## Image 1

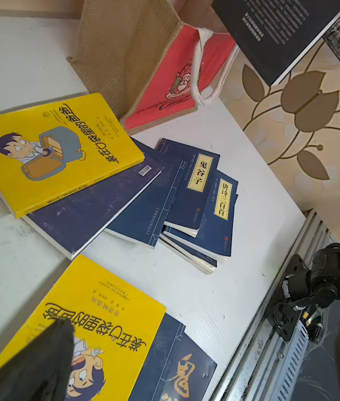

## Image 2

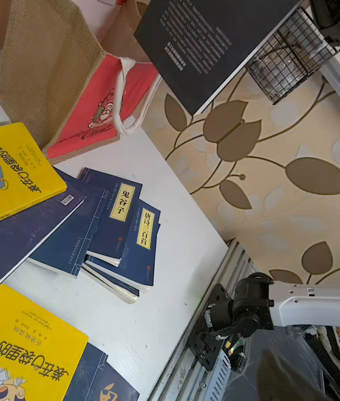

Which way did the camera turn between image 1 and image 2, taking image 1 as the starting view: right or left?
right

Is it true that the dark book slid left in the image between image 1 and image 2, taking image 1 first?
yes

